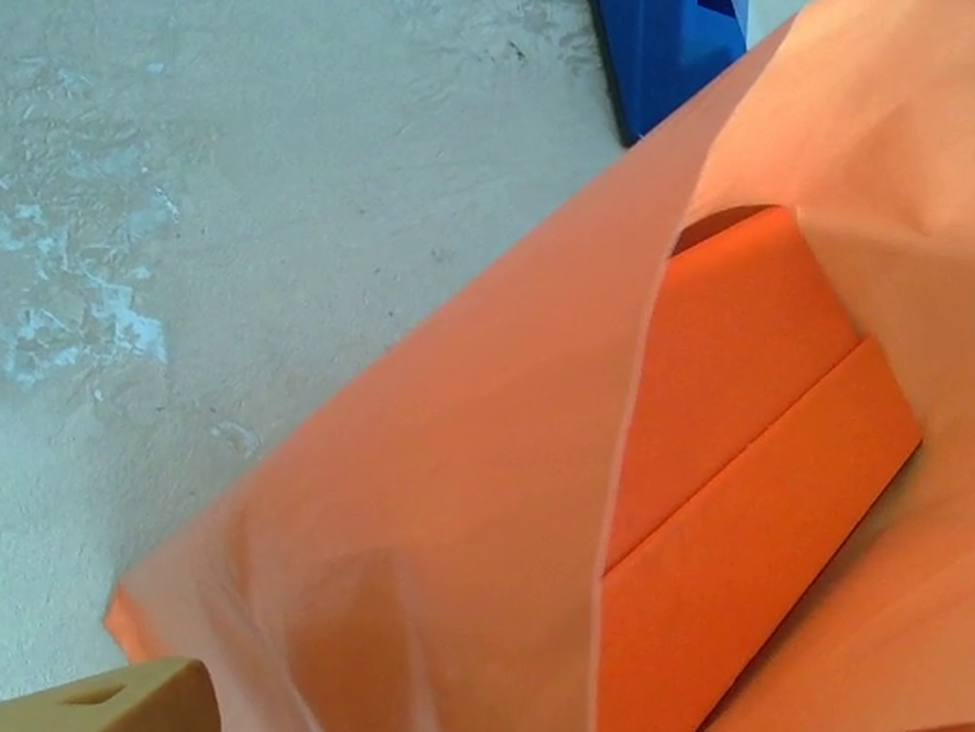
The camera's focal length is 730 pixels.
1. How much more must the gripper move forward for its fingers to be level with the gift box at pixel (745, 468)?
0.058 meters
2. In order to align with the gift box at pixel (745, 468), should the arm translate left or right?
right
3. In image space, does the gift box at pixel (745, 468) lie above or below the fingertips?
above
